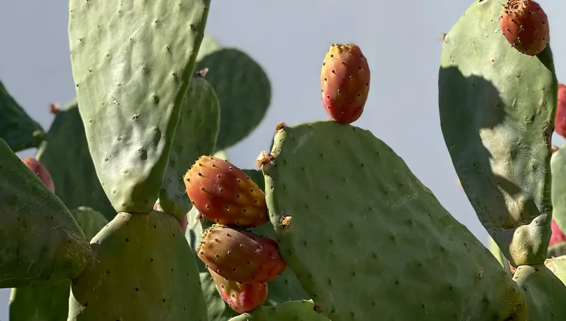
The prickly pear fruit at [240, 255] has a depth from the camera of 37.7 inches.
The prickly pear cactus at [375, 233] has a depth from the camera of 39.4 inches.
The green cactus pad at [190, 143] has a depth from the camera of 47.5 inches.
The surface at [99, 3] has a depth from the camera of 44.1 inches.
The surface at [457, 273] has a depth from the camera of 39.7 inches.
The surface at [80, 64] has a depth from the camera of 43.4 inches.
